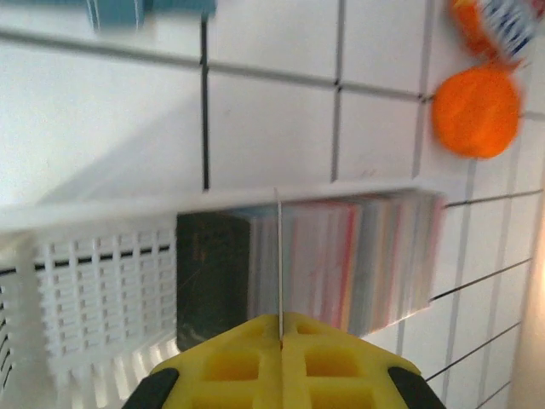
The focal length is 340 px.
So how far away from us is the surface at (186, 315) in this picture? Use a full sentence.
Measured from the camera, the surface at (186, 315) is 0.182 m away.
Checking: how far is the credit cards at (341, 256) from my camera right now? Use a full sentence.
In this image, the depth of the credit cards at (341, 256) is roughly 0.181 m.
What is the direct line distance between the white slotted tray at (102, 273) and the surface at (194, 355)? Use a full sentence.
As the crow flies, the white slotted tray at (102, 273) to the surface at (194, 355) is 0.120 m.
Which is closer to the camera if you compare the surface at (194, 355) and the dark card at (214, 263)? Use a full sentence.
Between the surface at (194, 355) and the dark card at (214, 263), the one that comes first in depth is the surface at (194, 355).
